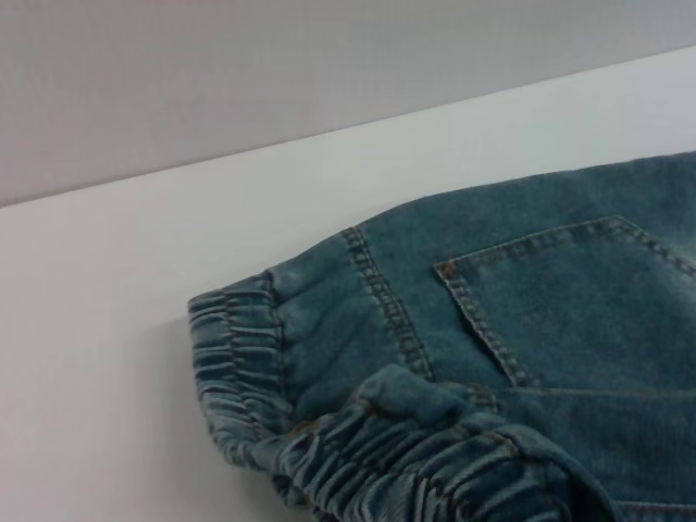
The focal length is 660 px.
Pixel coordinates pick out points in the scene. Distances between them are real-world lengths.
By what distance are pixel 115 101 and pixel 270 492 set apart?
220mm

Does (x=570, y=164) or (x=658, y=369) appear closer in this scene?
(x=658, y=369)

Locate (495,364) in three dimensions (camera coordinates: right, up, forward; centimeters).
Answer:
(7.3, -4.8, 31.6)

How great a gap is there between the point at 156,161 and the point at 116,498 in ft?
0.656

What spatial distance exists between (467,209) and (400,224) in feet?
0.132

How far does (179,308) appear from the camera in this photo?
0.351 m

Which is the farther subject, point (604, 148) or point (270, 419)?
point (604, 148)

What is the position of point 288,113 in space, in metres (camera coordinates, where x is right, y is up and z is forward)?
(-0.032, 0.092, 0.404)

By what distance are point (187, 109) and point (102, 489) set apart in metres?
0.207

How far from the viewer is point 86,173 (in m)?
0.395

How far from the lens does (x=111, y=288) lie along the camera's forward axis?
35.9 centimetres

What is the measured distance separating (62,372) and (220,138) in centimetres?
16.3

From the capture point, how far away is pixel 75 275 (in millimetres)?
365

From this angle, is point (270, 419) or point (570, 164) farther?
point (570, 164)

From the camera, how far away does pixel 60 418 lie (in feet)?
1.022

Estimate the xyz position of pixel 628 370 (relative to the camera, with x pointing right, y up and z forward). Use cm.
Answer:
(13.4, -5.0, 31.3)

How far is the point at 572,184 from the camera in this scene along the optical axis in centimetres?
39.2

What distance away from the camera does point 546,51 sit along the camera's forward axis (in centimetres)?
43.5

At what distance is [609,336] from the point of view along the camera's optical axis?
32.6 cm

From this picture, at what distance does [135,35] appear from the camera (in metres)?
0.336

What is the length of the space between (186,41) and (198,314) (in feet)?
0.468
